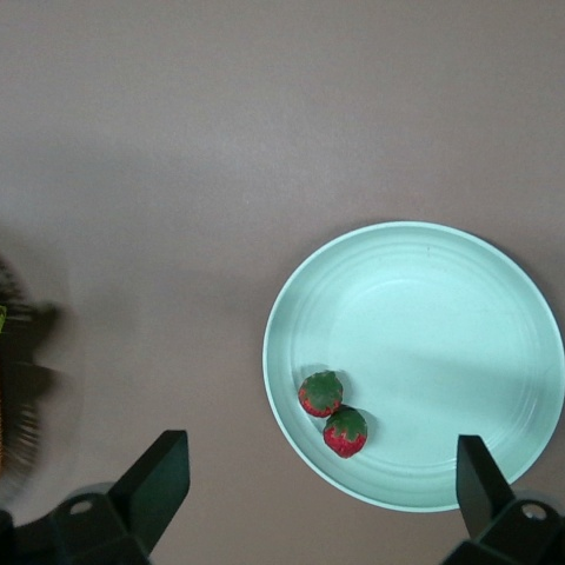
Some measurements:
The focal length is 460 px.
Input: gripper to the plate at (443, 330): go left or go right?
Output: right
Input: After going 30 centimeters forward, am I still short of the plate at (443, 330)?
Output: no
